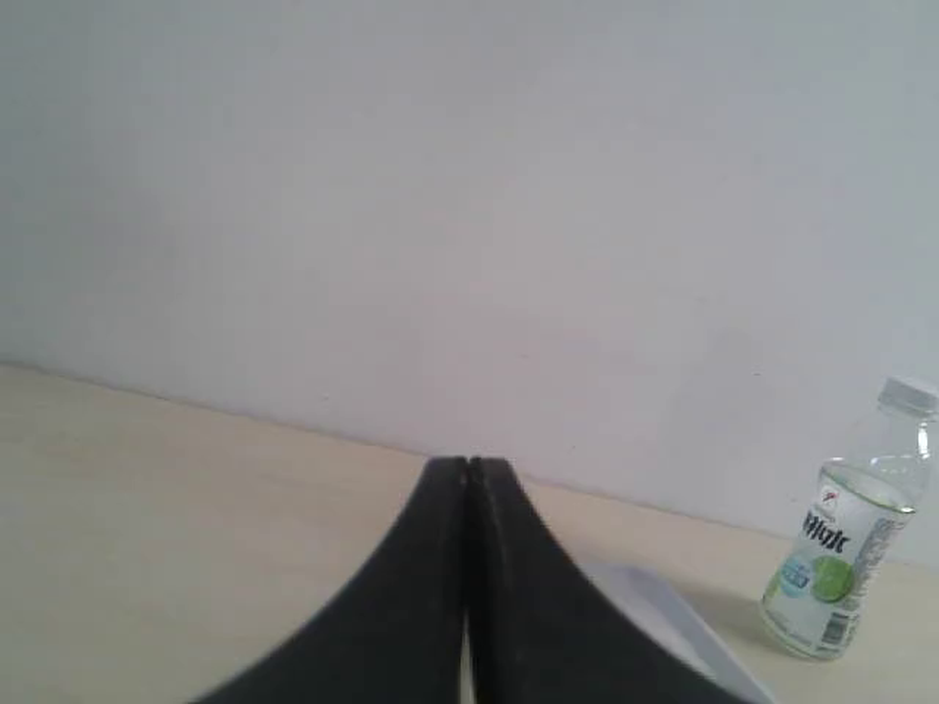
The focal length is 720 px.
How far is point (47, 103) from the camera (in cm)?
60.8
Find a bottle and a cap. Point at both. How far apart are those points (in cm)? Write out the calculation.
Bottle: at (872, 487), depth: about 50.4 cm
Cap: at (914, 396), depth: about 50.3 cm
Offset across the image: about 6.9 cm
Depth offset = 50.4 - 50.3 = 0.1 cm
Total distance = sqrt(offset across the image^2 + depth offset^2) = sqrt(6.9^2 + 0.1^2) = 6.9 cm
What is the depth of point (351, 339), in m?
0.683
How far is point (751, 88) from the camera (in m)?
0.636
